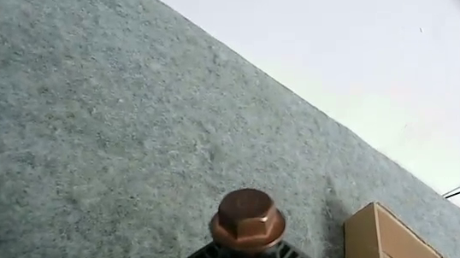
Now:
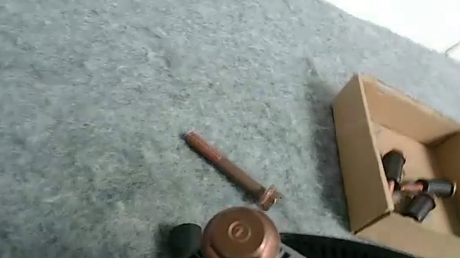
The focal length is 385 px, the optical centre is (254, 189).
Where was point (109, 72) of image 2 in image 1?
[162, 154]
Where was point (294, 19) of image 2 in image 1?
[322, 140]
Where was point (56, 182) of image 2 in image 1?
[95, 246]
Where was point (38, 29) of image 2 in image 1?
[112, 104]
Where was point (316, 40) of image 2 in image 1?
[337, 162]
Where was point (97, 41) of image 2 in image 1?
[157, 125]
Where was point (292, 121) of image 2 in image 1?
[308, 233]
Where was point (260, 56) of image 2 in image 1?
[289, 167]
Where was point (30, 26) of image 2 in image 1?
[105, 100]
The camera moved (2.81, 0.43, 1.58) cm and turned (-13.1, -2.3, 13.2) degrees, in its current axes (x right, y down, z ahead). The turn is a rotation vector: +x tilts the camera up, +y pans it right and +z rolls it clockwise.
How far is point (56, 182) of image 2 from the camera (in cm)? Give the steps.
In image 1: (95, 246)
Lens distortion: small
With the camera's turn undone = (95, 246) rotated by (13.1, 2.3, -13.2) degrees = (122, 190)
Disparity in x = 122 − 56 = 66 px
Pixels from centre = 122 − 254 = -132 px
Depth = (focal length × move right − pixels from centre × move ahead) ÷ disparity = (385 × 2.81 − (-132) × 1.58) ÷ 66 = (1081.85 − (-208.56)) ÷ 66 = 1290.41 ÷ 66 = 19.6 cm
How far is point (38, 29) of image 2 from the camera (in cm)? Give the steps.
In image 1: (112, 104)
Lens distortion: small
With the camera's turn undone = (112, 104) rotated by (13.1, 2.3, -13.2) degrees = (93, 44)
Disparity in x = 93 − 38 = 55 px
Pixels from centre = 93 − 254 = -161 px
Depth = (focal length × move right − pixels from centre × move ahead) ÷ disparity = (385 × 2.81 − (-161) × 1.58) ÷ 55 = (1081.85 − (-254.38)) ÷ 55 = 1336.23 ÷ 55 = 24.3 cm
